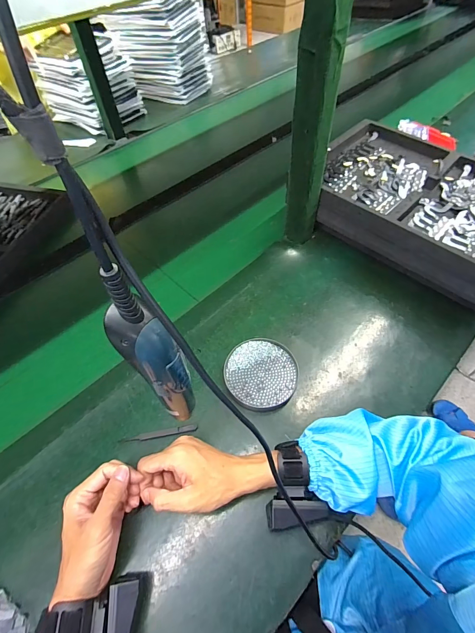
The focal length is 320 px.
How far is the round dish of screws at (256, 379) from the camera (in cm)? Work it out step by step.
Edge pixels: (223, 374), (298, 374)
Actual span across the view ~ 11.6 cm
Span in pixels = 298 - 223 = 75 px
Distance from the camera = focal length * actual span / span in pixels = 320 * 11.6 / 75 = 49.5 cm
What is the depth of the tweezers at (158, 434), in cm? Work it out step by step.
Edge pixels: (119, 442), (197, 427)
Actual span across the view ~ 11.3 cm
Span in pixels = sqrt((197 - 119)**2 + (442 - 427)**2) = 79 px
Distance from the camera = focal length * actual span / span in pixels = 320 * 11.3 / 79 = 45.8 cm
